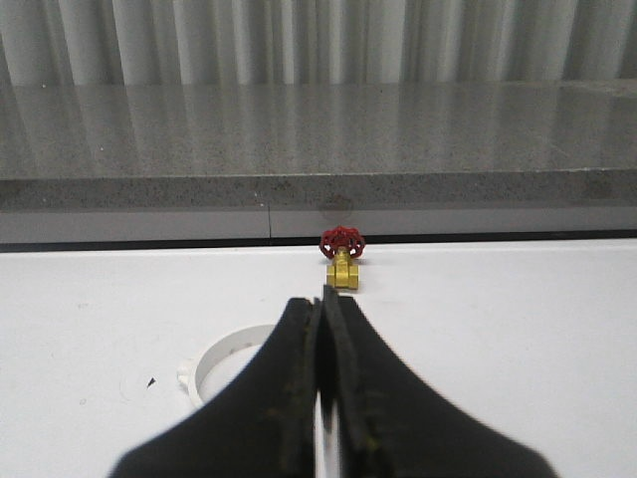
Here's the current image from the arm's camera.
Say which is nearer to the lens: the spot at <218, 445> or the spot at <6, 378>. -> spot at <218, 445>
Say which is nearer to the lens: the spot at <103, 390> or the spot at <367, 284>. -> spot at <103, 390>
Say which is nearer to the lens: the spot at <602, 178> or the spot at <182, 334>. -> spot at <182, 334>
Depth estimate for the spot at <495, 61>, please. Use centimeters. No need to be exact. Just the number. -> 108
How far does the spot at <602, 178> sit from the spot at <367, 284>? Use centimeters. No need to be exact. Just the number. -> 30
Compute the norm of the vector from the spot at <182, 334> to the spot at <495, 61>. Use centimeters. No need to be exact. Just the number. -> 92
